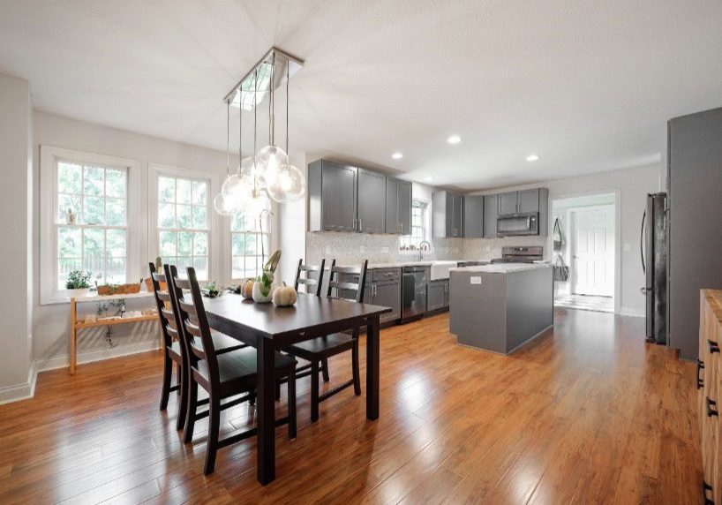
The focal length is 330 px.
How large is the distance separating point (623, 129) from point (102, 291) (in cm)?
582

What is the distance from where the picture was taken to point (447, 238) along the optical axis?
7168 millimetres

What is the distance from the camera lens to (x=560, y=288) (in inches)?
324

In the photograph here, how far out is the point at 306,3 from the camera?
178 centimetres

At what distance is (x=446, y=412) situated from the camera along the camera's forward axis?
7.40 ft

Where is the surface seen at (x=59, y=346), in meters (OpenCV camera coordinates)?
(-2.98, 0.93, 3.23)

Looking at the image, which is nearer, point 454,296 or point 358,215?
point 454,296

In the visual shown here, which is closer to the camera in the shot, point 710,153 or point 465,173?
point 710,153

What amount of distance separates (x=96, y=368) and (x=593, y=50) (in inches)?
193

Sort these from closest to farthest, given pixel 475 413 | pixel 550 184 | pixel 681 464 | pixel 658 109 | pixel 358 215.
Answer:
pixel 681 464, pixel 475 413, pixel 658 109, pixel 358 215, pixel 550 184

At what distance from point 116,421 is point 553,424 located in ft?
9.39

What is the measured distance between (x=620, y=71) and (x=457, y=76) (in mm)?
1227

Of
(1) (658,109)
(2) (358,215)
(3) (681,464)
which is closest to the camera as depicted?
(3) (681,464)

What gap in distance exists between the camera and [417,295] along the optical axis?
5.14 m

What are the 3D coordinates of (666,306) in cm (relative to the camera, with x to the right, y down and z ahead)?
(339, 60, 362)

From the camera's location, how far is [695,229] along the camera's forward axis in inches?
126

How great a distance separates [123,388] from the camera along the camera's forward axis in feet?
8.84

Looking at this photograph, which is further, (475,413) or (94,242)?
(94,242)

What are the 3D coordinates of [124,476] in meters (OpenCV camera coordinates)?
(-1.19, 1.12, 1.64)

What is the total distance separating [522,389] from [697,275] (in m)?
2.27

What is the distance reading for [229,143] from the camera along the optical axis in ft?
13.4

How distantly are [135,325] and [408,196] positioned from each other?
170 inches

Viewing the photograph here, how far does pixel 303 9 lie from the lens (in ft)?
5.97
